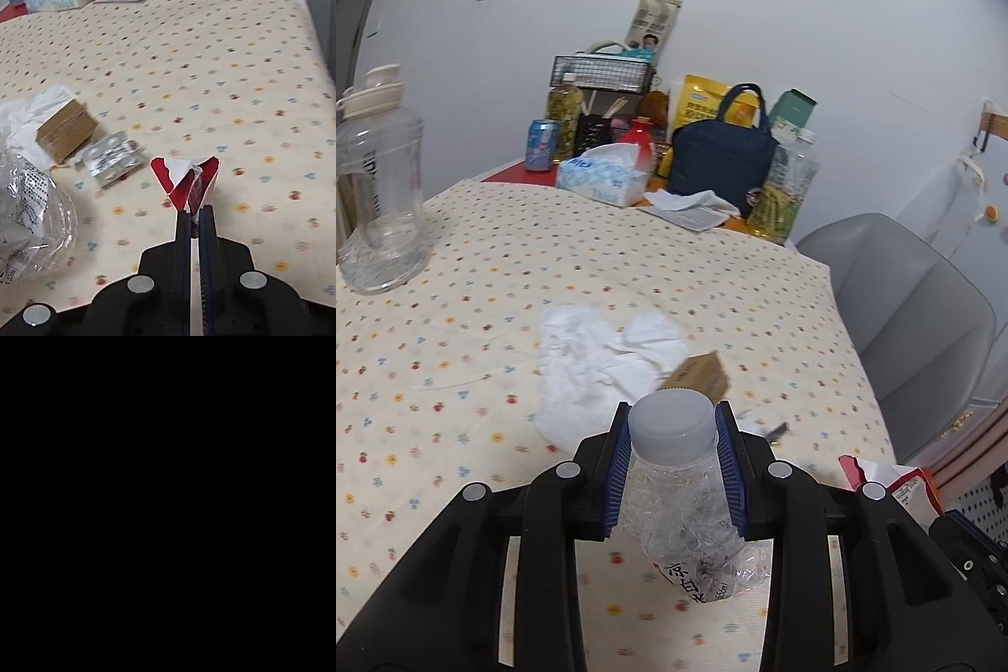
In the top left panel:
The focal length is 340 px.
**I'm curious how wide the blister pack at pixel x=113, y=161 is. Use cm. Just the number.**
4.3

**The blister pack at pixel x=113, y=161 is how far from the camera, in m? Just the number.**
0.243

